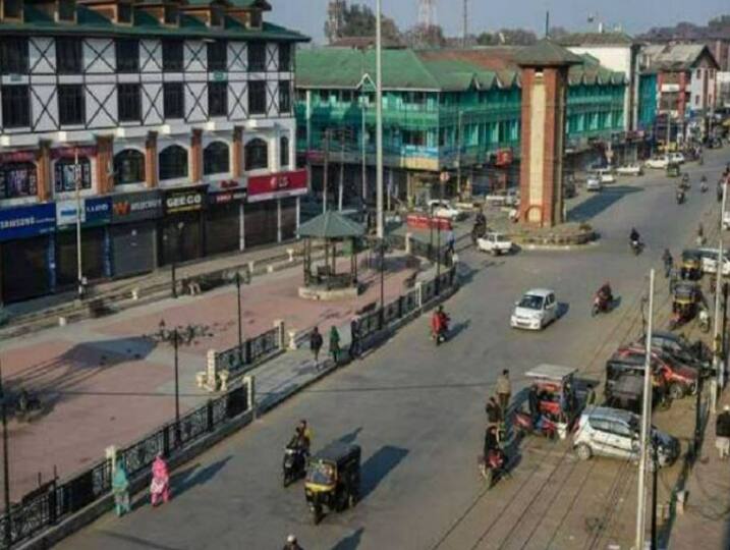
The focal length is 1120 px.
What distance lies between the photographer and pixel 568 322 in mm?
44094

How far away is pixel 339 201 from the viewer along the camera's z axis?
73.8 meters

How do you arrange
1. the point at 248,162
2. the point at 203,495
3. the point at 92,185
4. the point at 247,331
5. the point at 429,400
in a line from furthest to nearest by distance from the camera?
the point at 248,162 → the point at 92,185 → the point at 247,331 → the point at 429,400 → the point at 203,495

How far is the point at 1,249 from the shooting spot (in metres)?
45.4

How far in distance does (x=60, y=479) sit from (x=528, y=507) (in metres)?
10.8

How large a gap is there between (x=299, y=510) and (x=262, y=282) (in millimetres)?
27298

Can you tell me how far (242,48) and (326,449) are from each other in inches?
1447

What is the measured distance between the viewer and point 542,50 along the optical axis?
214 ft

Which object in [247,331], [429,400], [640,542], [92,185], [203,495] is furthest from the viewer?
[92,185]

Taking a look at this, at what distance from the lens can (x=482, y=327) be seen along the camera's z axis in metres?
43.2

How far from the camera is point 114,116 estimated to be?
50312 mm

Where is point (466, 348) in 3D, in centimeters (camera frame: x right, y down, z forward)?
(360, 261, 3978)

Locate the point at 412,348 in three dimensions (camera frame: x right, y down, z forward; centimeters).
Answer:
(169, 261, 3972)

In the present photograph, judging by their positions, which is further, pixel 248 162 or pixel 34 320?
pixel 248 162

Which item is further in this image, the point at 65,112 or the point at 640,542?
the point at 65,112

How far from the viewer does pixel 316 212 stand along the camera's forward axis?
77500mm

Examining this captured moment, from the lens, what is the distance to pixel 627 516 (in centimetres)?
2456

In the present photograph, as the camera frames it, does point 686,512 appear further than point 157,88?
No

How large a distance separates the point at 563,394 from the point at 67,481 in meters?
13.2

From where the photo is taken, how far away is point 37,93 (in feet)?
152

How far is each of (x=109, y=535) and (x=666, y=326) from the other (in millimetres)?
26272

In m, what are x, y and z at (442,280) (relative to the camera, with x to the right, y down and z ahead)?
(3.37, 0.24, 49.03)

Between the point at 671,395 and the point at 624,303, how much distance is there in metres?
14.4
